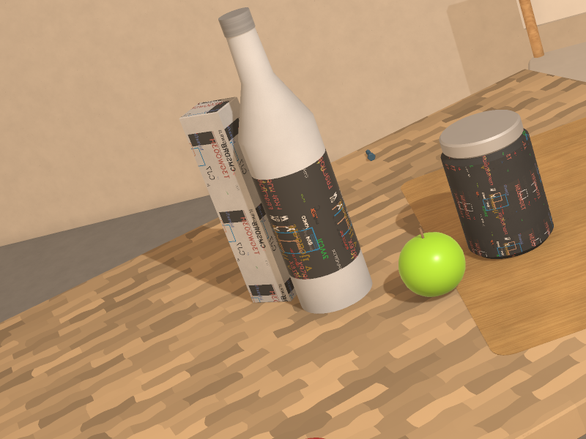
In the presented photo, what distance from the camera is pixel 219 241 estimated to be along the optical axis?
1335 mm

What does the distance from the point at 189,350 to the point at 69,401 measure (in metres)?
0.129

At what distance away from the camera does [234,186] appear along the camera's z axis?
1.081 metres

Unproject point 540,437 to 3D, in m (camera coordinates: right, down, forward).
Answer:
(0.183, 0.161, 0.808)

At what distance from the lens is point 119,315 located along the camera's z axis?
48.74 inches

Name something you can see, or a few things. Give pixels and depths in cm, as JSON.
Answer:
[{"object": "bottle", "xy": [294, 179], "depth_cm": 101.9}]

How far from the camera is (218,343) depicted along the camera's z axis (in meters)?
1.095

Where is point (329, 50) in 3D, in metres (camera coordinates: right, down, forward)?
(0.126, -0.591, 3.815)

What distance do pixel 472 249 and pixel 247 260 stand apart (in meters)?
0.229

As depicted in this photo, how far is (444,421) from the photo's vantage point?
849 millimetres

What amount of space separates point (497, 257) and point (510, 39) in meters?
2.757

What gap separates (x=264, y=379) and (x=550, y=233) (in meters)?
0.309

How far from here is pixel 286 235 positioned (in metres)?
1.049

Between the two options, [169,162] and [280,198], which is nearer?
[280,198]

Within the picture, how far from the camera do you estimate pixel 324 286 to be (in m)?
1.062

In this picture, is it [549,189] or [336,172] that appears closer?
[549,189]

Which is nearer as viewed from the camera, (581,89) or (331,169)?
(331,169)

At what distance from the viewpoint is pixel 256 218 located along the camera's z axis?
42.86 inches
